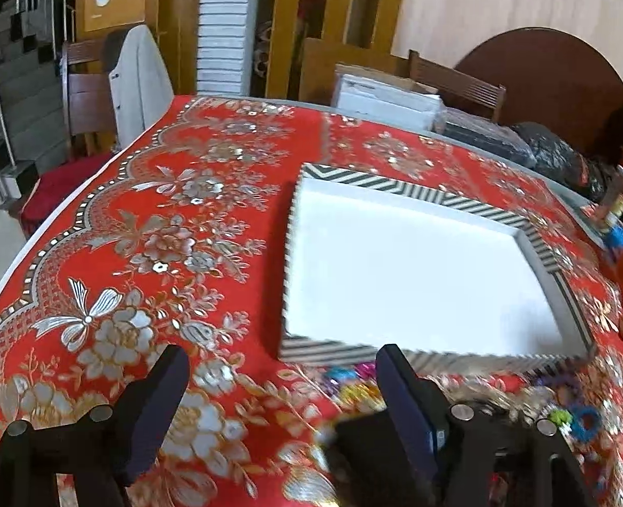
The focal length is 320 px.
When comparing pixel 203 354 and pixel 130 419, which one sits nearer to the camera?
pixel 130 419

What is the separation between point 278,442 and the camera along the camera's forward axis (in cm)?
16.9

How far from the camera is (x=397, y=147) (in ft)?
1.804

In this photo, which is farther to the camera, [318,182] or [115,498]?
[318,182]

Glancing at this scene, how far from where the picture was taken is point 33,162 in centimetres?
146.0

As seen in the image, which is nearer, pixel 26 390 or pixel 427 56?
pixel 26 390

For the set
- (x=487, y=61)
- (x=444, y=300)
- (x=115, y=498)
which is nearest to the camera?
(x=115, y=498)

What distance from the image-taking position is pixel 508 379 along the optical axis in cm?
22.7

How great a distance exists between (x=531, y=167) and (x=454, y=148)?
16.34 inches

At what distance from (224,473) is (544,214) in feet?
2.168

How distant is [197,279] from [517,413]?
0.281 m

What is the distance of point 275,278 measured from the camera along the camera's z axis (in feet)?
0.879

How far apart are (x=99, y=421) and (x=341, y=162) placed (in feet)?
1.463

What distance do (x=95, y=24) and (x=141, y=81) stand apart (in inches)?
15.21

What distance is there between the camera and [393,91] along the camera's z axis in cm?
69.4

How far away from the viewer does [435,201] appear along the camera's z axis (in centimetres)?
37.3

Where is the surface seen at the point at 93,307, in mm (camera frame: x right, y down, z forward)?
(-174, 42, 208)

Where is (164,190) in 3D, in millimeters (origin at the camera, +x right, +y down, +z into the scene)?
(-169, -75, 337)

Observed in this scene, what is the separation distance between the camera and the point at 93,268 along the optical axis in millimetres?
237

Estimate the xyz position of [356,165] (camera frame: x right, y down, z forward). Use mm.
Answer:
(68, -131, 458)

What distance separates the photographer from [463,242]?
1.169 ft

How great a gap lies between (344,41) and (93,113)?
0.973 meters

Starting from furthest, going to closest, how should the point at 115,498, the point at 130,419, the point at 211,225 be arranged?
the point at 211,225 → the point at 130,419 → the point at 115,498
